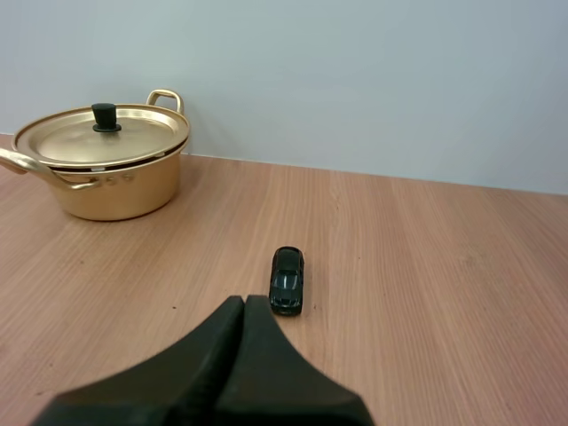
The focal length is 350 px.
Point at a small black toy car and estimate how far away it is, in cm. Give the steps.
Location: (287, 277)
Edge pixels: (270, 280), (302, 281)
Span in pixels = sqrt((302 - 270)**2 + (281 - 280)**2) = 32 px
Real span ~ 2.6 cm
Distance = focal length * real span / span in pixels = 350 * 2.6 / 32 = 28.4 cm
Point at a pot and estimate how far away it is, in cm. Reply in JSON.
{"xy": [107, 157], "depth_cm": 31.5}
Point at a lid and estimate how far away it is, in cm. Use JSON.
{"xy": [103, 135], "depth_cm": 34.9}
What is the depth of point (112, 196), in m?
0.33
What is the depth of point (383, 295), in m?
0.30
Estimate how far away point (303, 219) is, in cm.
38.3
